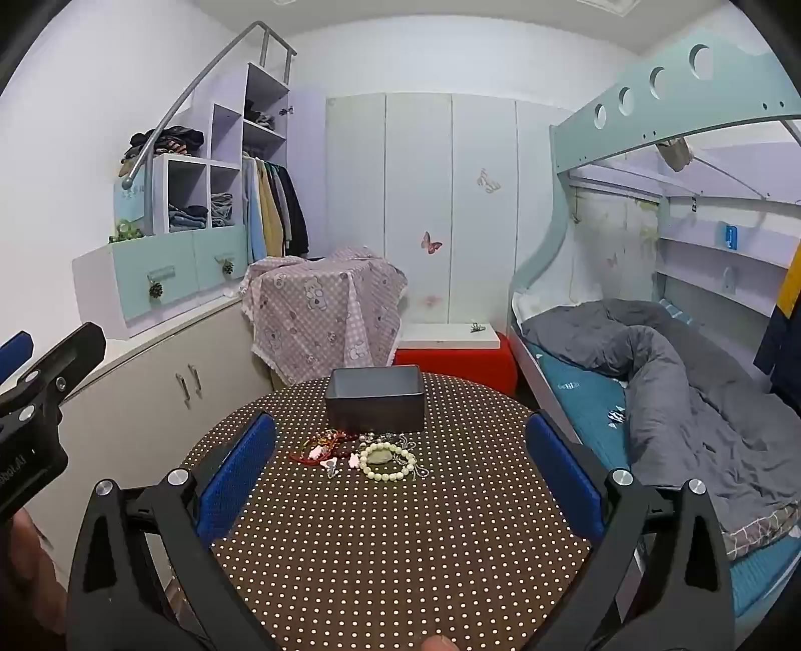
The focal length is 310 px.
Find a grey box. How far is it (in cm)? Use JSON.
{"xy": [385, 398], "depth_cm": 42.7}
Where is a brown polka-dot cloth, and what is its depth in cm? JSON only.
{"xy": [471, 552], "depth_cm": 24.3}
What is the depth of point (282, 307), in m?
1.209
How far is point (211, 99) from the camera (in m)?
0.852
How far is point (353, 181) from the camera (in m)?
1.698
